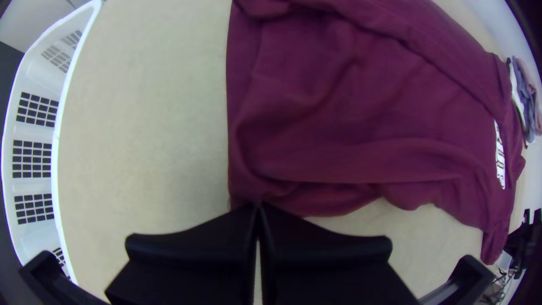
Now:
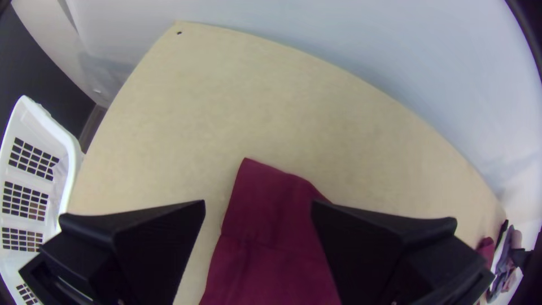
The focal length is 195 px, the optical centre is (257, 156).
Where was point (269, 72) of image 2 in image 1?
out of view
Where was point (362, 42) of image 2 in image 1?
out of view
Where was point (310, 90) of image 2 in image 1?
out of view
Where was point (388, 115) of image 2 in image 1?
out of view
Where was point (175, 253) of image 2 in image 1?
on the gripper
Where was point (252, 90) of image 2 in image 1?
out of view
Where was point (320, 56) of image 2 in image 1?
out of view
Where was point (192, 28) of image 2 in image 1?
out of view
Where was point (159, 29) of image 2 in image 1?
out of view
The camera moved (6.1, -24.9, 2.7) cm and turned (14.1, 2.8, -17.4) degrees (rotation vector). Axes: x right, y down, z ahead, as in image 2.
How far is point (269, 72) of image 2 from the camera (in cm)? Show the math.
Same point in image 1: out of view, so can't triangulate
Estimated depth: about 20.4 cm
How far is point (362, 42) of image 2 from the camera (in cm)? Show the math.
Same point in image 1: out of view, so can't triangulate
Estimated depth: about 18.0 cm
